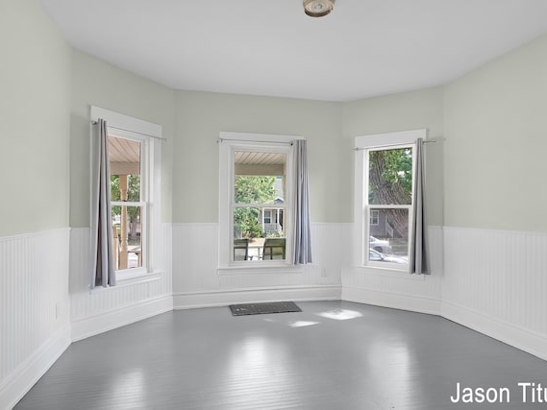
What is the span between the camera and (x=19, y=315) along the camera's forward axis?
2475mm

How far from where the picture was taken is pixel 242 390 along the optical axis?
2548 mm

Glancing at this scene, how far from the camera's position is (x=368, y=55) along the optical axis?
12.1ft

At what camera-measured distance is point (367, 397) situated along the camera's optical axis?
248 cm

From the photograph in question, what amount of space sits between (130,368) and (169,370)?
0.33 meters

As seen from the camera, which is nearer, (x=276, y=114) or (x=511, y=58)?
(x=511, y=58)

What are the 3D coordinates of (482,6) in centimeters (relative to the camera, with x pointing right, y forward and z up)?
(159, 280, 152)

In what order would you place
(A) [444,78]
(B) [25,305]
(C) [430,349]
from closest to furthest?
1. (B) [25,305]
2. (C) [430,349]
3. (A) [444,78]

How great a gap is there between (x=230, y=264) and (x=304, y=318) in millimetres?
1247

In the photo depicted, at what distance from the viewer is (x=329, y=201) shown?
518cm

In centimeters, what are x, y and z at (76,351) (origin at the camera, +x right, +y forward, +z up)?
(-177, 320, -132)

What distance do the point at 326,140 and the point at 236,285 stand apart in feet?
7.83

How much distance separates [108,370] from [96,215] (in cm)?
145

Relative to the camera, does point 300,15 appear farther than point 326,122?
No

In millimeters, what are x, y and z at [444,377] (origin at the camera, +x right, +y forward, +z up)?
(1299, 2777, -1316)

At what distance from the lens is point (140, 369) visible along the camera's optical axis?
9.38 feet

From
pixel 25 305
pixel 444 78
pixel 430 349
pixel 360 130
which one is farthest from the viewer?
pixel 360 130

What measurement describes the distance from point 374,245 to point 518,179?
1959 mm

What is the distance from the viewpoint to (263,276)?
16.3 feet

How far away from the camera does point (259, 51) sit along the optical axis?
3586 millimetres

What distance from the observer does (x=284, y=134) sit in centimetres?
500

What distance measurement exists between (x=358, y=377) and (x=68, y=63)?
377 centimetres

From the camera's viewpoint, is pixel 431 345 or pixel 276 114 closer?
pixel 431 345
